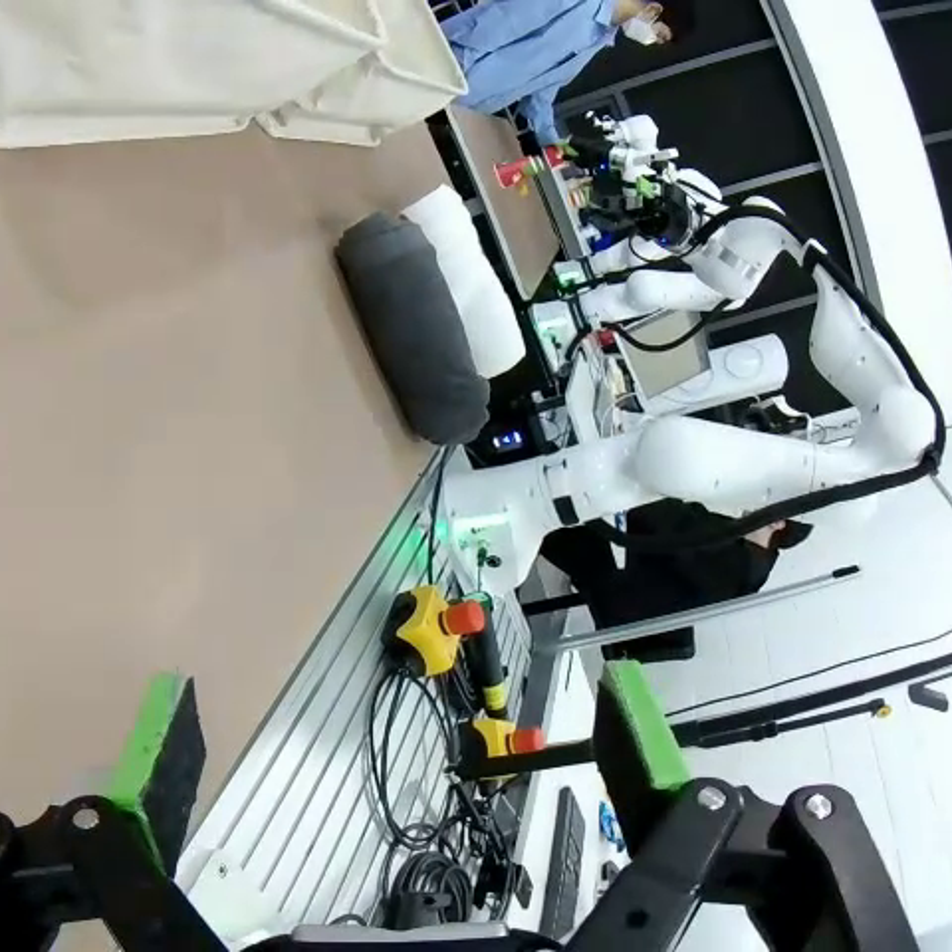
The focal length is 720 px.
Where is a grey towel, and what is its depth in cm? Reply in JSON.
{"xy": [407, 328], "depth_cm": 59.0}
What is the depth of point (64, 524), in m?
0.283
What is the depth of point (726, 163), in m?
3.810
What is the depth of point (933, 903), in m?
1.329
